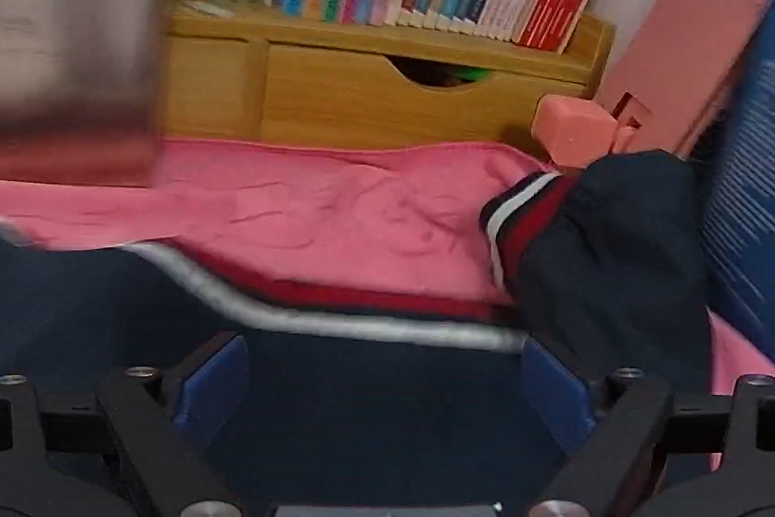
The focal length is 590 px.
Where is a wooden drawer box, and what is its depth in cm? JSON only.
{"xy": [267, 76], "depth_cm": 35.1}
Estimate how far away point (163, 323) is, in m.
0.19
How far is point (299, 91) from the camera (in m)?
0.36
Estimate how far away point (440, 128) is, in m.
0.39
